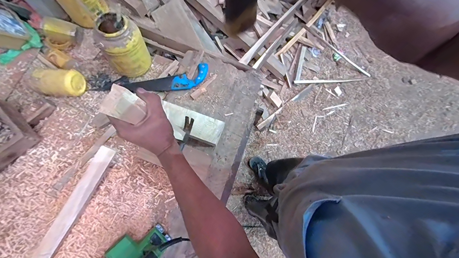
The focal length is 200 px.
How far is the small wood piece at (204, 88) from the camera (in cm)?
84.1
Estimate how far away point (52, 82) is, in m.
0.669
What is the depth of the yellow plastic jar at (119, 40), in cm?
75.5
